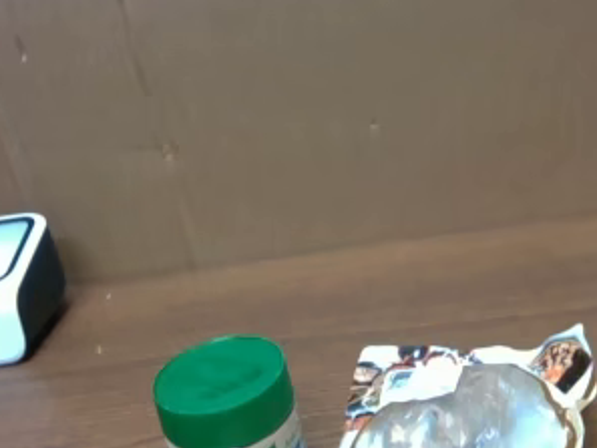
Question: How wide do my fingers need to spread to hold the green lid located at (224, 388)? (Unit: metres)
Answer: 0.061 metres or so.

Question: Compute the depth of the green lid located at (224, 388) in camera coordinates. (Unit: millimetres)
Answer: I'd estimate 303 millimetres.

